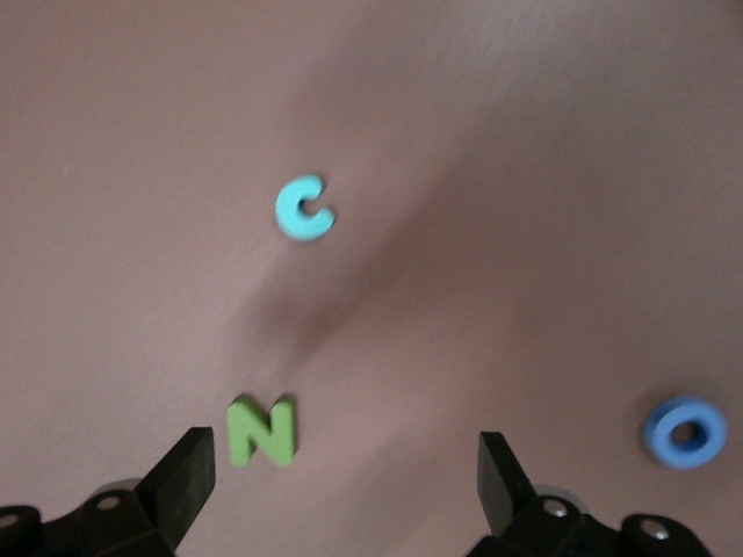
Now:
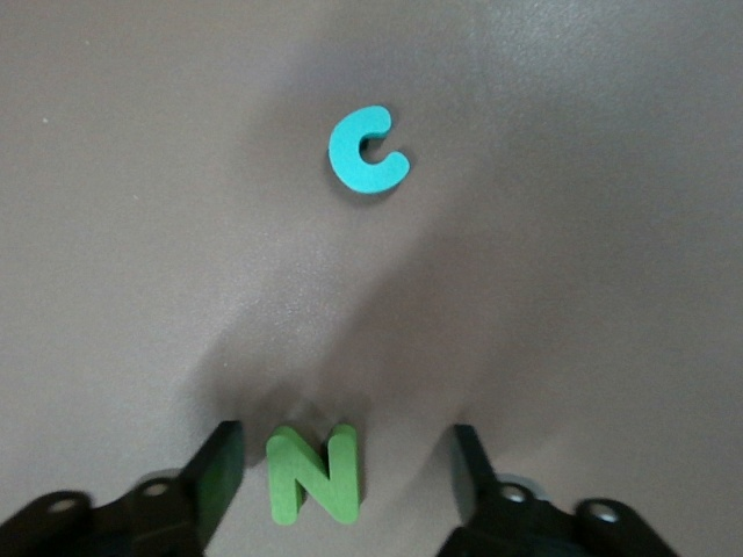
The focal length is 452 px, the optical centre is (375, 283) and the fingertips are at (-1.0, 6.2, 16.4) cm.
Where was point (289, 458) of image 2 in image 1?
[243, 422]
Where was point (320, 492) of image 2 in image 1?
[266, 445]
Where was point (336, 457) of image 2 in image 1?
[277, 421]
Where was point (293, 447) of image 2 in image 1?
[246, 414]
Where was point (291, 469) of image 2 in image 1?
[245, 430]
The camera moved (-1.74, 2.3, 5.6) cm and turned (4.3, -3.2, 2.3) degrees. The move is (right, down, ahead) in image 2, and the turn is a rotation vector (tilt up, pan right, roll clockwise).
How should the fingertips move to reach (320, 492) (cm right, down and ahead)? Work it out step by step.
Same point in image 1: (266, 445)
Lens distortion: small
Corrected for the turn = (266, 445) rotated by (-4.3, 3.2, -2.3) degrees = (297, 486)
Disparity in x = 297 - 320 = -23 px
Pixels from centre = 297 - 375 = -78 px
Depth = (focal length * move right - pixels from centre * move ahead) / disparity = (452 * (-1.74) - (-78) * 5.6) / (-23) = (-786.48 - (-436.8)) / (-23) = -349.68 / (-23) = 15.2 cm
Right of the camera = (x - centre x) * depth / focal length = (320 - 375) * 15.2 / 452 = -1.8 cm
Down from the camera = (y - centre y) * depth / focal length = (492 - 283) * 15.2 / 452 = 7.0 cm
Offset = (right, down, depth) - fingertips = (-1.8, 7.0, 15.2) - (-1.0, 6.2, 16.4) = (-0.8, 0.8, -1.2) cm
Between the fingers? yes
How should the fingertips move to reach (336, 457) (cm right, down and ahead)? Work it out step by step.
Same point in image 1: (277, 421)
Lens distortion: small
Corrected for the turn = (277, 421) rotated by (-4.3, 3.2, -2.3) degrees = (307, 461)
Disparity in x = 307 - 336 = -29 px
Pixels from centre = 307 - 375 = -68 px
Depth = (focal length * move right - pixels from centre * move ahead) / disparity = (452 * (-1.74) - (-68) * 5.6) / (-29) = (-786.48 - (-380.8)) / (-29) = -405.68 / (-29) = 14.0 cm
Right of the camera = (x - centre x) * depth / focal length = (336 - 375) * 14.0 / 452 = -1.2 cm
Down from the camera = (y - centre y) * depth / focal length = (457 - 283) * 14.0 / 452 = 5.4 cm
Offset = (right, down, depth) - fingertips = (-1.2, 5.4, 14.0) - (-1.0, 6.2, 16.4) = (-0.2, -0.8, -2.4) cm
Between the fingers? maybe
